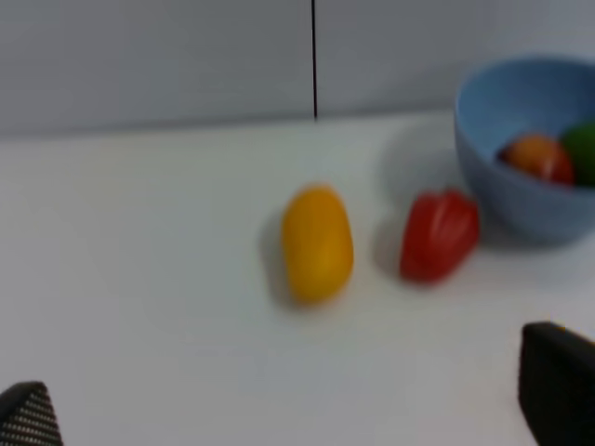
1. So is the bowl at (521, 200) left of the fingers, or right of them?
Right
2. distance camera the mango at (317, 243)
42.4 cm
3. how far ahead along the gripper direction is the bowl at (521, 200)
29.1 cm
